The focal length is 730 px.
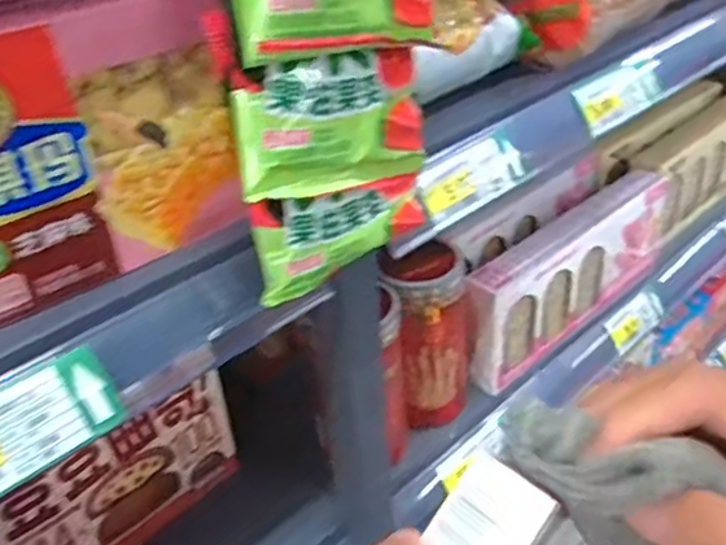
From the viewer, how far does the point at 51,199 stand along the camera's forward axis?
31.8 centimetres

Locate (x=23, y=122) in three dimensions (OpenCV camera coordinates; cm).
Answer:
(-13.9, -6.1, 29.9)

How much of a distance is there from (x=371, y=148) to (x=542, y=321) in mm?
388

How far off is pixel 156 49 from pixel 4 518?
31.6cm

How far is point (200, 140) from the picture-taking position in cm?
35.1

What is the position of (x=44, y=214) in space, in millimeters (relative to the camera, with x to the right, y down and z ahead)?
(-139, -25, 319)

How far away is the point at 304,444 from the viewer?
2.019 feet

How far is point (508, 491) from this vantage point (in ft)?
0.691

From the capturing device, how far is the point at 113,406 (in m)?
0.325

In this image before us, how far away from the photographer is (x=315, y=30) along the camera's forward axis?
27.2 centimetres

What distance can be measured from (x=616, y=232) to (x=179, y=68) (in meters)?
0.503

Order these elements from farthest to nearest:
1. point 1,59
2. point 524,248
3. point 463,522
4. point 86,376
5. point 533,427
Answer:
point 524,248 → point 86,376 → point 1,59 → point 533,427 → point 463,522

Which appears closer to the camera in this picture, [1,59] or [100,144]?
[1,59]

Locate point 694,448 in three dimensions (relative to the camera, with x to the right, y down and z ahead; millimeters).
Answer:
(96, 51, 211)

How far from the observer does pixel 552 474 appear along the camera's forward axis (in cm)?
21.9

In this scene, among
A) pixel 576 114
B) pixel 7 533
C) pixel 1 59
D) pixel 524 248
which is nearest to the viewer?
pixel 1 59

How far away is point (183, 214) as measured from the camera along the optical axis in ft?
1.200

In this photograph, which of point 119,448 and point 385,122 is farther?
point 119,448

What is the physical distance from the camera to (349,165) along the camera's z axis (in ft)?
1.063

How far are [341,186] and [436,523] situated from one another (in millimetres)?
164

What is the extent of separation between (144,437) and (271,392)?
0.131 metres

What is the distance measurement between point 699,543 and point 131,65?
0.929 ft

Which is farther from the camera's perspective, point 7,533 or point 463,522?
point 7,533
